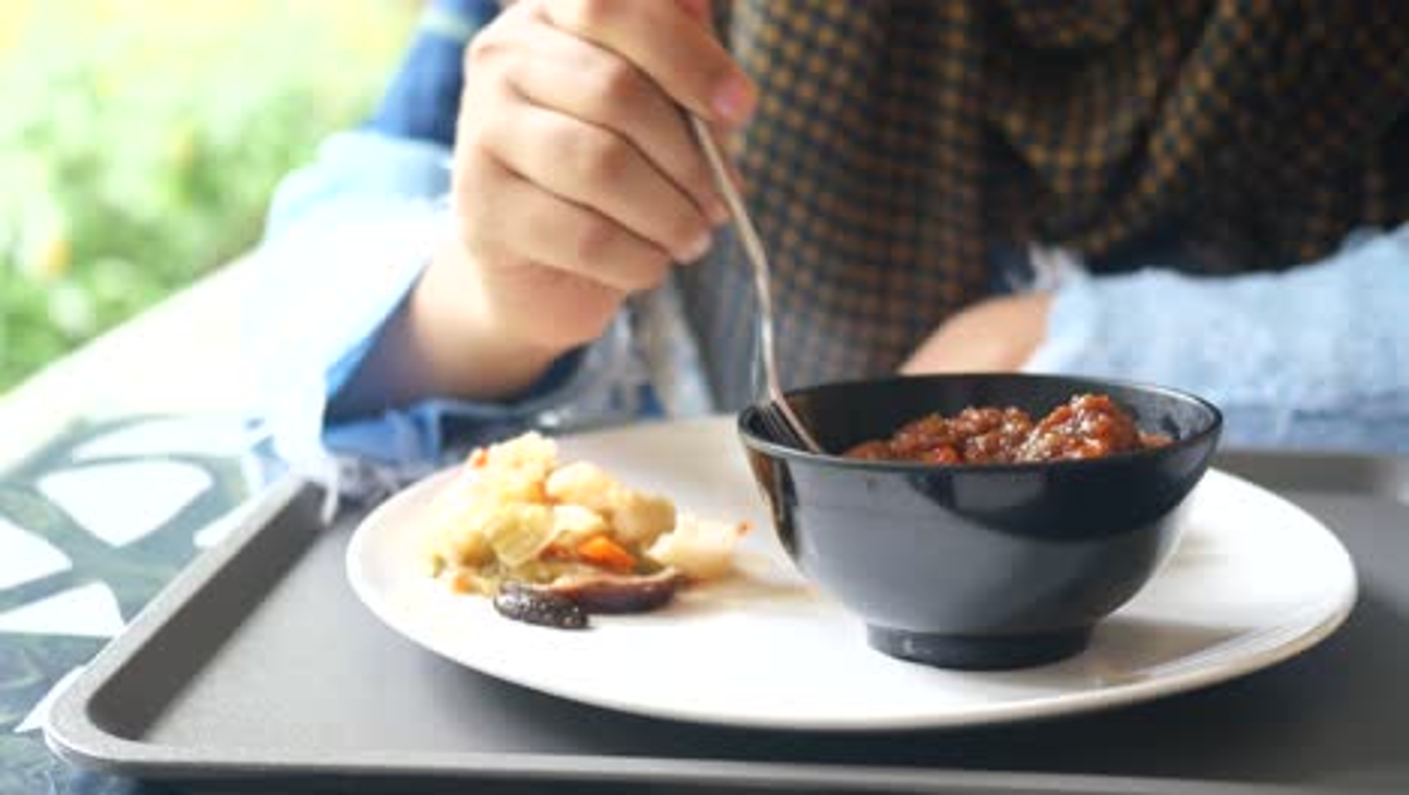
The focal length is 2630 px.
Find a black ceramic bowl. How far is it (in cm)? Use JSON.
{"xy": [979, 519], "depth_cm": 61.0}
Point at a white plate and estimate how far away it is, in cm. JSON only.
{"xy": [826, 654], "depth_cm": 65.0}
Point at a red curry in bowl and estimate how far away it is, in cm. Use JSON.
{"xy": [1016, 435], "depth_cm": 66.3}
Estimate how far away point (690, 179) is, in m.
0.762
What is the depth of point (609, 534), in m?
0.727
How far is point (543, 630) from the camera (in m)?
0.677
